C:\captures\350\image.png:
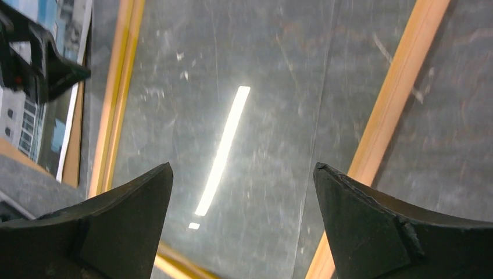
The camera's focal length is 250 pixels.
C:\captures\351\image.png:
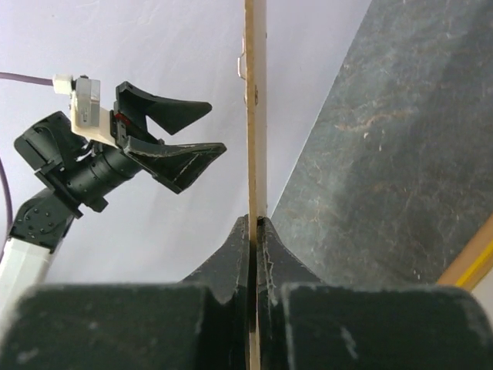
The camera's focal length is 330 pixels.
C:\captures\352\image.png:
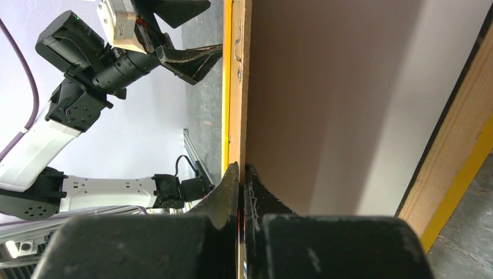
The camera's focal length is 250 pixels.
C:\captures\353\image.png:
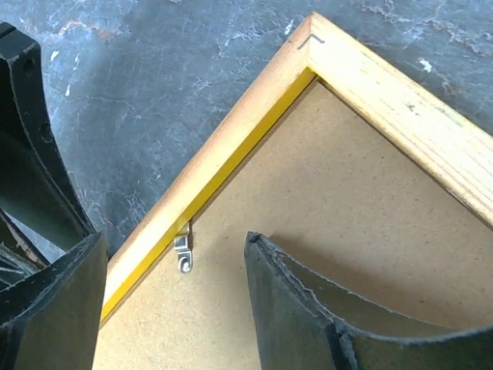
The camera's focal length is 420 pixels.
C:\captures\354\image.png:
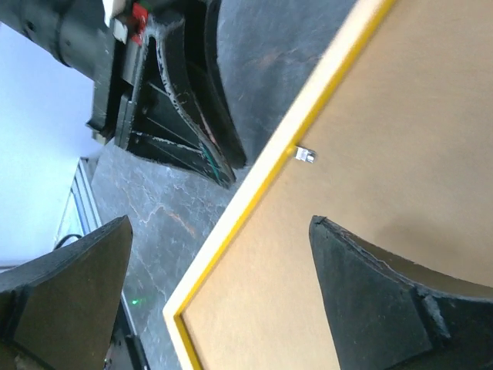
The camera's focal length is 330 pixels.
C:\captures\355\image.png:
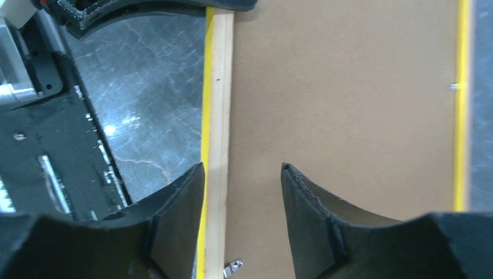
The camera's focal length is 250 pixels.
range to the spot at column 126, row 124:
29.6 cm
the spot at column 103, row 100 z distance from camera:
29.4 cm
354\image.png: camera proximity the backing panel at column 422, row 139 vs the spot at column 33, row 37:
The backing panel at column 422, row 139
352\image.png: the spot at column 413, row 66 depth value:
15.0 cm
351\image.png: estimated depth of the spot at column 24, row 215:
42.7 cm
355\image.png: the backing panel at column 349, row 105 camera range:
27.3 cm
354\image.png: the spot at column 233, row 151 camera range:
24.5 cm
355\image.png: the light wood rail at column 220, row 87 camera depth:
17.7 cm
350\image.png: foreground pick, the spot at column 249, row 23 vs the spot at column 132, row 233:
The spot at column 132, row 233
